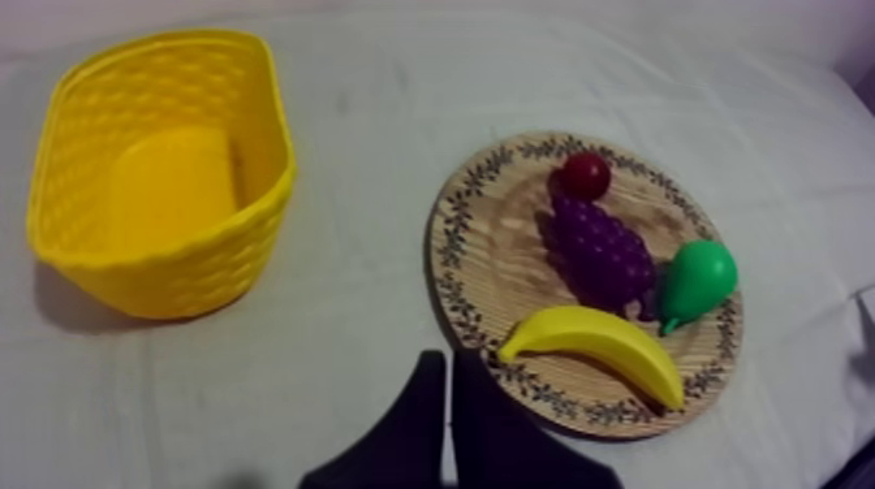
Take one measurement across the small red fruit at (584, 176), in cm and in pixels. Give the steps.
True size: about 4.6 cm
Endpoints: (561, 176), (610, 176)
Size in pixels = 610 - 561 = 49 px
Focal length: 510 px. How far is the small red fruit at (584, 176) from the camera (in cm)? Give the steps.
Depth = focal length * true size / size in pixels = 510 * 4.6 / 49 = 47.9 cm
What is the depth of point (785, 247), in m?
0.528
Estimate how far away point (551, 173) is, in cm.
50.1
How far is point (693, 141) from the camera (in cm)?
59.7
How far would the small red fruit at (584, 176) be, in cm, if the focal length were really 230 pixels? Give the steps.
Depth = focal length * true size / size in pixels = 230 * 4.6 / 49 = 21.6 cm
